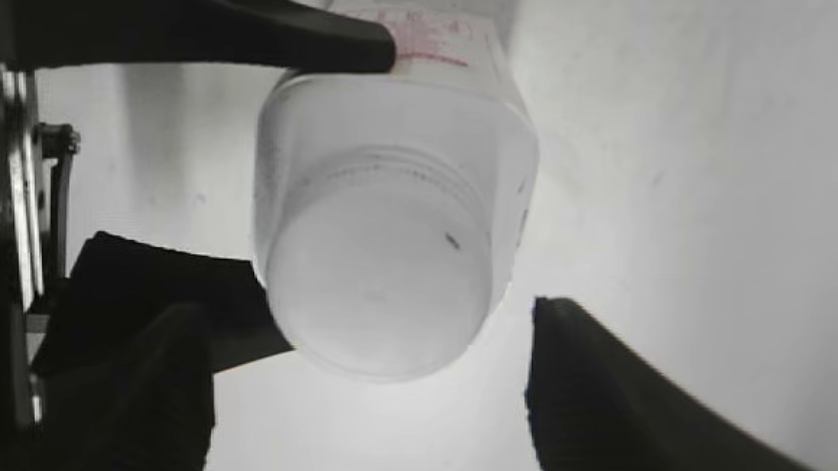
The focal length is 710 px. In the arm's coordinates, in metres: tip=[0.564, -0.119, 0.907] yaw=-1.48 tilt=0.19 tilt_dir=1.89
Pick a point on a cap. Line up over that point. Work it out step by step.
Cap: at (377, 282)
Going straight down, the gripper lands at: (375, 339)
Gap right in the image ≈ 0.001 m
Gap up in the image ≈ 0.012 m
Image right, in the arm's axes = (cos(yaw), sin(yaw)) = (cos(-1.48), sin(-1.48)) = (0.091, -0.996)
Image up, in the arm's axes = (-sin(yaw), cos(yaw)) = (0.996, 0.091)
Move = gap right × image right + gap up × image up = 0.001 × (0.091, -0.996) + 0.012 × (0.996, 0.091) = (0.012, 0.000) m
Target = tip + move = (0.564, -0.119) + (0.012, 0.000) = (0.576, -0.119) m
Length of the move = √(0.012² + 0.000²) = 0.012 m
Already lined up (within 0.02 m)? 0.012 < 0.02, so yes
